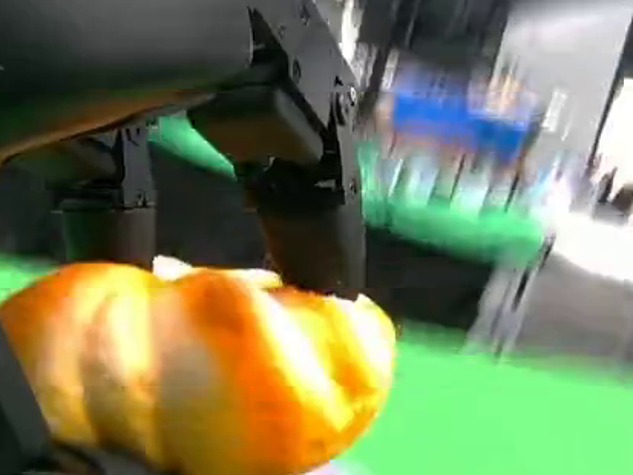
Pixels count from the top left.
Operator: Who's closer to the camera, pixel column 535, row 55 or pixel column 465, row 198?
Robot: pixel column 465, row 198
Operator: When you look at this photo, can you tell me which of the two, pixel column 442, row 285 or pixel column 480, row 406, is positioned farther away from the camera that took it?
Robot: pixel column 442, row 285
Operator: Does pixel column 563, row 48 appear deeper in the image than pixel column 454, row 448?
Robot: yes
